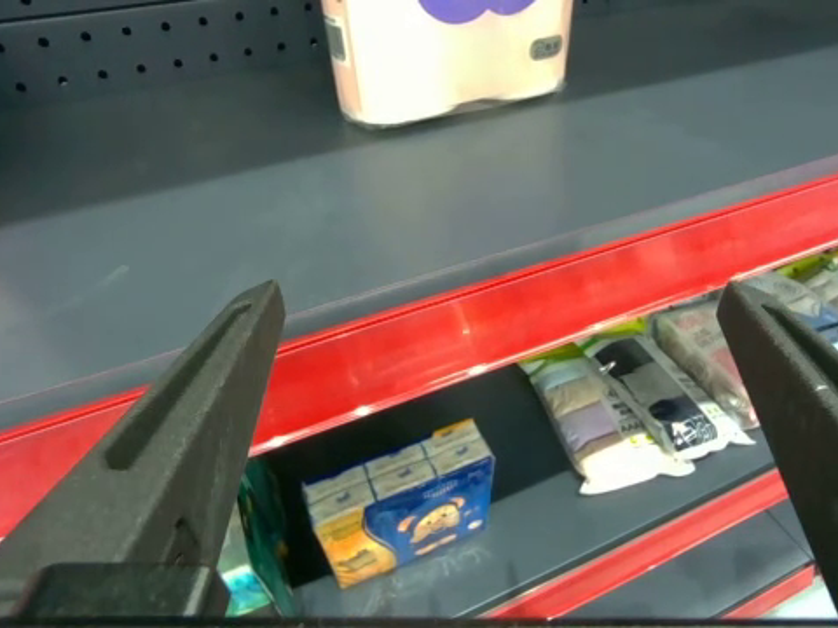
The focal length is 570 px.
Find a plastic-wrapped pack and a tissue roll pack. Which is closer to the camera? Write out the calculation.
Plastic-wrapped pack: pixel (700, 430), depth: about 61.1 cm
Tissue roll pack: pixel (430, 54), depth: about 33.3 cm
Depths: 33.3 < 61.1
Closer: tissue roll pack
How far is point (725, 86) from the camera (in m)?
0.397
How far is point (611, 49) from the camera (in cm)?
45.7
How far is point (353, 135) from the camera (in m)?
0.353
